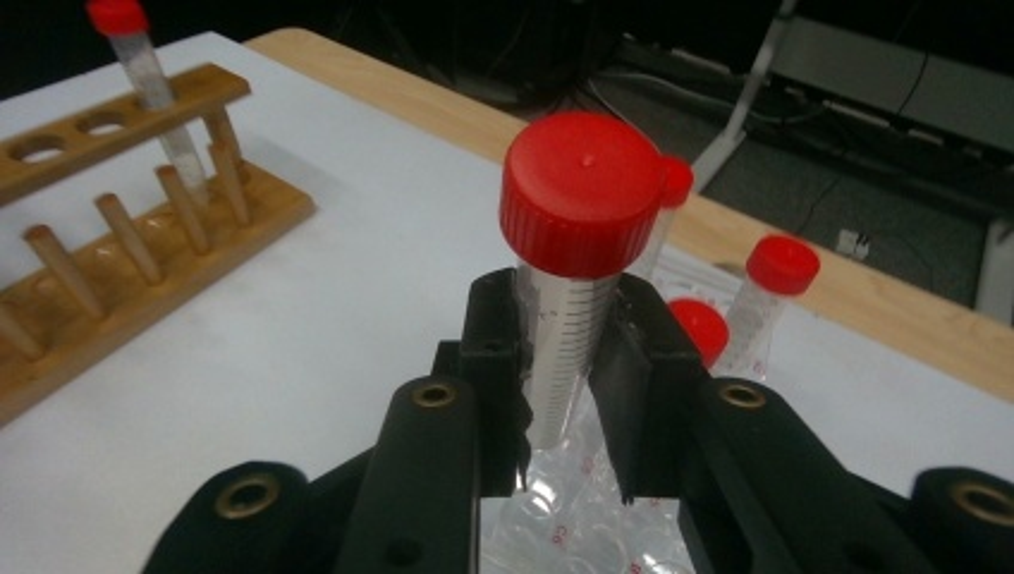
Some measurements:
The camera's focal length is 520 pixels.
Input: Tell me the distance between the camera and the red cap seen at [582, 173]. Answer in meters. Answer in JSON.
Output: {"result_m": 0.054}
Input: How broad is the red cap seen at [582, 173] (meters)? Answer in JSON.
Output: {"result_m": 0.016}
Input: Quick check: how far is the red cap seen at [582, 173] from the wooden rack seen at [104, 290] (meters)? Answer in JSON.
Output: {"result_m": 0.316}
